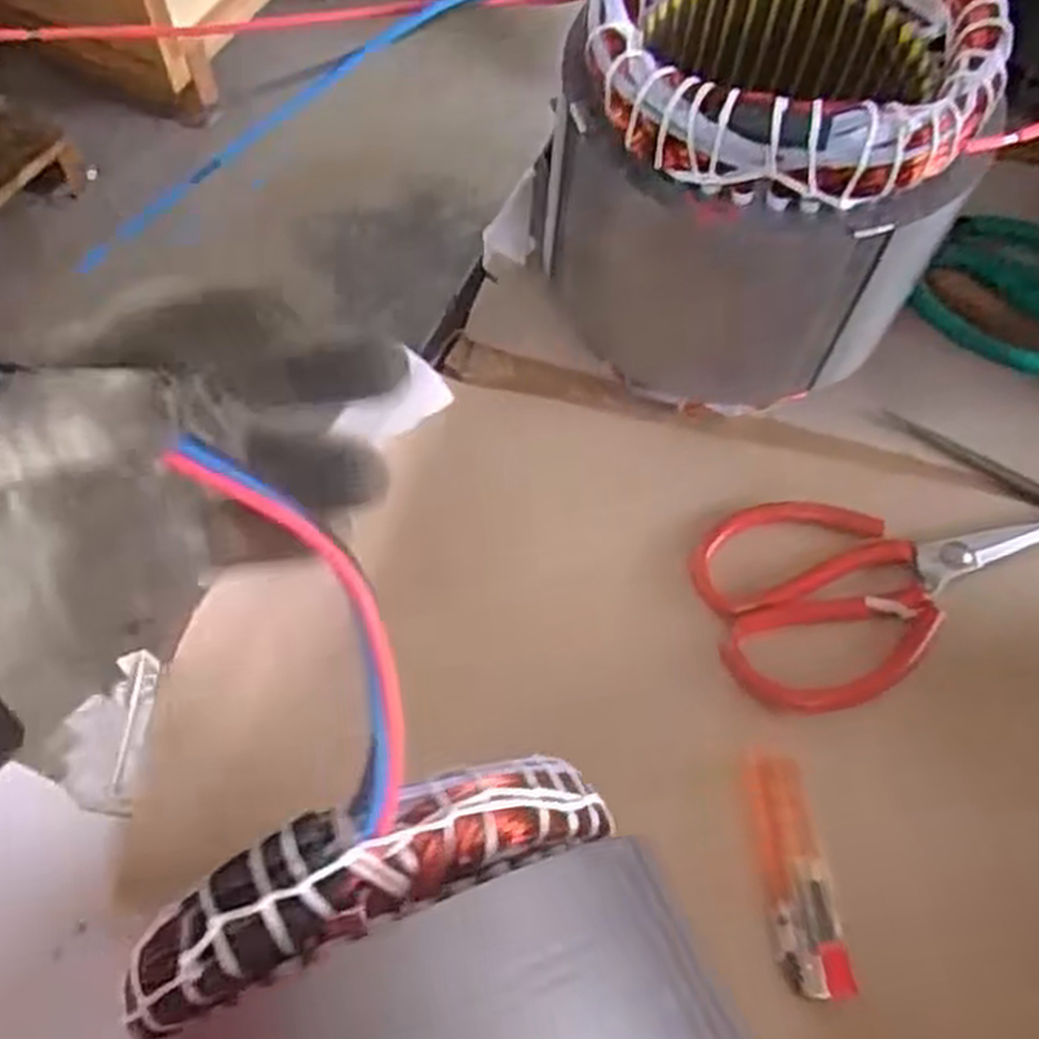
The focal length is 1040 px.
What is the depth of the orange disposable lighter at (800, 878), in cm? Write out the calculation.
Endpoints: (763, 755), (824, 1002)
Actual span ≈ 9.0 cm
Span in the image = √((824 - 763)² + (1002 - 755)²) = 254 px
Distance = focal length · actual span / span in the image = 1040 · 9.0 / 254 = 36.9 cm
